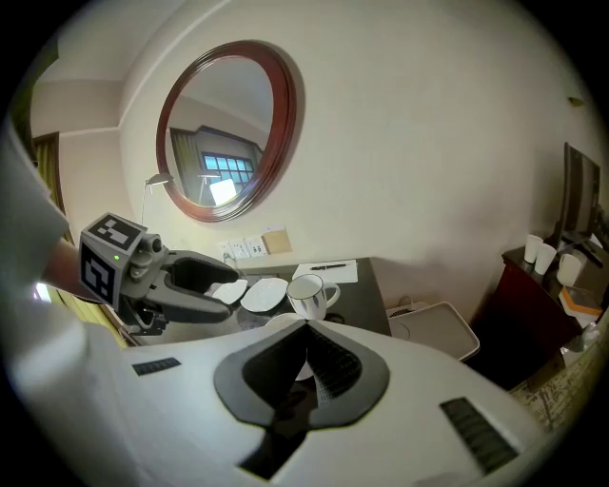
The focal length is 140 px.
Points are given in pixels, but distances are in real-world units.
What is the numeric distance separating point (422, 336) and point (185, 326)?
780 millimetres

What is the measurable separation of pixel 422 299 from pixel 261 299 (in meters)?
0.649

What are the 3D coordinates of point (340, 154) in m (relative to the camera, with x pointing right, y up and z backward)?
(0.100, 0.273, -0.376)

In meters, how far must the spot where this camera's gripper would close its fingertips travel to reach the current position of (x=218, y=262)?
0.171

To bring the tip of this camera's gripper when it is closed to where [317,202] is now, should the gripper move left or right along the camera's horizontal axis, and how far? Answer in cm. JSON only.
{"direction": "right", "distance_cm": 4.3}

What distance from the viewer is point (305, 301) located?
257mm

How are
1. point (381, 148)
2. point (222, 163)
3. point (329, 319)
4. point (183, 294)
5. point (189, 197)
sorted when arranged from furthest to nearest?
point (189, 197) > point (222, 163) > point (381, 148) > point (329, 319) > point (183, 294)

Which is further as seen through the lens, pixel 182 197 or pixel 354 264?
pixel 182 197

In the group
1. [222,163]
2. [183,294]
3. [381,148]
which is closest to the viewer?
[183,294]

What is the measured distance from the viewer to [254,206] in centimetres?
51.4

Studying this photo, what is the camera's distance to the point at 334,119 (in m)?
0.334

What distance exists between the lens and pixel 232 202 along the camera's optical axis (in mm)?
503

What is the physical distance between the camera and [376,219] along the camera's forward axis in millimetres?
431

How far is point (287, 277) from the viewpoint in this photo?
1.646 feet

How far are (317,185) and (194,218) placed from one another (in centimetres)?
59.1

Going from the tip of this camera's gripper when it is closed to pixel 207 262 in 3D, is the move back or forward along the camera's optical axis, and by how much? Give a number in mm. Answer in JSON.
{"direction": "forward", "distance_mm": 88}

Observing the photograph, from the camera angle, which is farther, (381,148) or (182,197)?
(182,197)

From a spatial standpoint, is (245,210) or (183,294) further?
(245,210)

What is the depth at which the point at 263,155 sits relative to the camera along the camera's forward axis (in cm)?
40.9

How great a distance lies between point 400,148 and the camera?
12.79 inches

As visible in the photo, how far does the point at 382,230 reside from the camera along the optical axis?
441 millimetres

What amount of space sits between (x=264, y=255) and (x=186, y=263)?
42.3 centimetres

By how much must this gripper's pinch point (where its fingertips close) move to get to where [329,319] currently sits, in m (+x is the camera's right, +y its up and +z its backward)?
(0.059, -0.111, -0.194)

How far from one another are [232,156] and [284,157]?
8.06 inches

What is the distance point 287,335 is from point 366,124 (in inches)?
19.95

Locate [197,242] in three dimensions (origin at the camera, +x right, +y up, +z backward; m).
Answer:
(-0.597, 0.024, -0.675)

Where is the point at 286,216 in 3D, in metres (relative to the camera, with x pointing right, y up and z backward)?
(-0.070, 0.107, -0.501)
